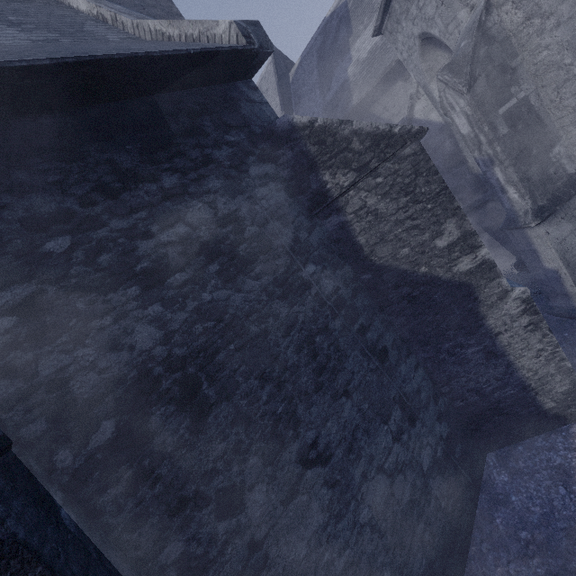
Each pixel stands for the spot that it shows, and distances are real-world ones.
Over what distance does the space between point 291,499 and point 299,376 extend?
112cm

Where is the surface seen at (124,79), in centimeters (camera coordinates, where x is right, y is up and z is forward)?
(-153, 196, 270)

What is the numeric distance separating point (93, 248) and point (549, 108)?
731 cm

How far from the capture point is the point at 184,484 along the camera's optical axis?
7.57 feet

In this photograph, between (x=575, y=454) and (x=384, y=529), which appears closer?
(x=384, y=529)

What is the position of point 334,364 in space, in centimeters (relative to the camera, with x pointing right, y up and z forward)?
(56, -94, 350)

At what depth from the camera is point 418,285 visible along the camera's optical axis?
4.12 metres

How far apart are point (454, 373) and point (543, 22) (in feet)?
18.7

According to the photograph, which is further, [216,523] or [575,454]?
[575,454]

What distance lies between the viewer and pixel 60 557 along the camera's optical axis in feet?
4.04

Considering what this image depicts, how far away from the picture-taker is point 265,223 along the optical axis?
3549 mm

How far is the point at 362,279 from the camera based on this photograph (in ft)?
14.0

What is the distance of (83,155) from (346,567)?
4660 millimetres

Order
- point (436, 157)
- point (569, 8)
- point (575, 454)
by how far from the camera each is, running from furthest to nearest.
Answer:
point (436, 157)
point (569, 8)
point (575, 454)

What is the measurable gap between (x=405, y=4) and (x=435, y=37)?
997mm

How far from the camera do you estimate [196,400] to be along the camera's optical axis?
2531mm

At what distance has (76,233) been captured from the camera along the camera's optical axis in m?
2.40

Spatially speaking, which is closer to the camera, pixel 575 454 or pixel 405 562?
pixel 405 562

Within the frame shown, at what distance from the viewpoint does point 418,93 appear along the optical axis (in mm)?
7512

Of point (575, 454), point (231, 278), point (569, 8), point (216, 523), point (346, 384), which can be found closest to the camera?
point (216, 523)

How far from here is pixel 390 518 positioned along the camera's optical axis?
10.8ft

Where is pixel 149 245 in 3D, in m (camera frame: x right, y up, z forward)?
(-1.29, 0.40, 2.70)

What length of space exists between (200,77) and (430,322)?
14.5ft
